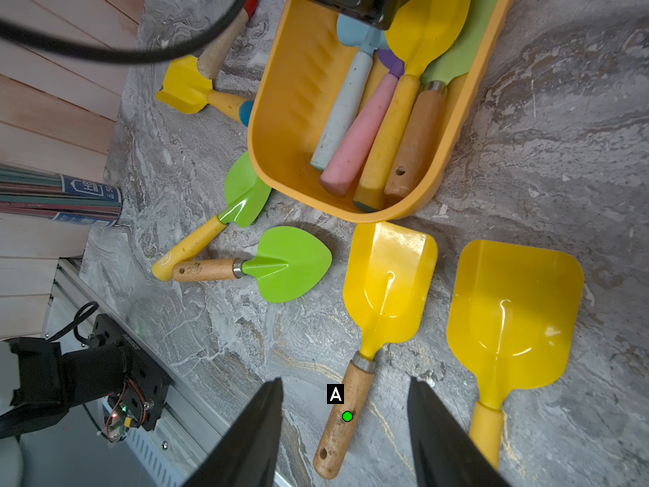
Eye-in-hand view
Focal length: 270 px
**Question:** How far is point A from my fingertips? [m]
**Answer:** 0.14 meters

